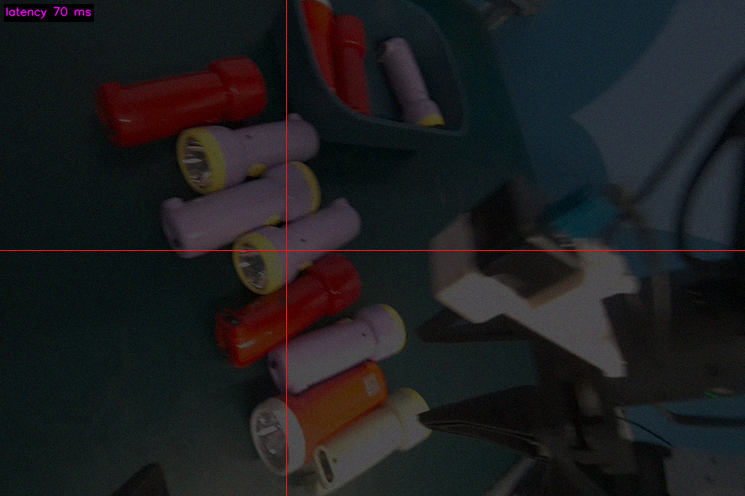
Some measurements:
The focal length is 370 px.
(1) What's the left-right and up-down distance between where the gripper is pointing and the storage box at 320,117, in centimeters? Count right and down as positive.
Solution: -3.4, -2.7
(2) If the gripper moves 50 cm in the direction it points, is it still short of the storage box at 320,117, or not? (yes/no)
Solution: No
